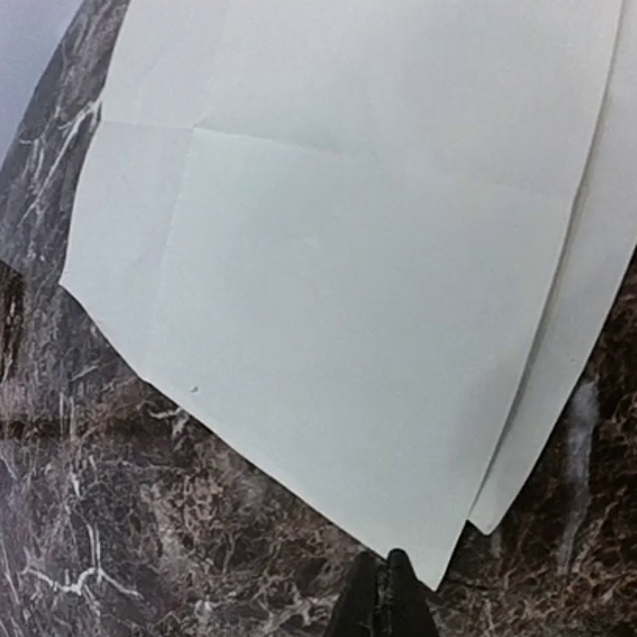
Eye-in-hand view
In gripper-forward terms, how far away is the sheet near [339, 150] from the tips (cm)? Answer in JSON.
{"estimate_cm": 8.5}

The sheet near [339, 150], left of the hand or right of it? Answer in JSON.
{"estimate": "left"}

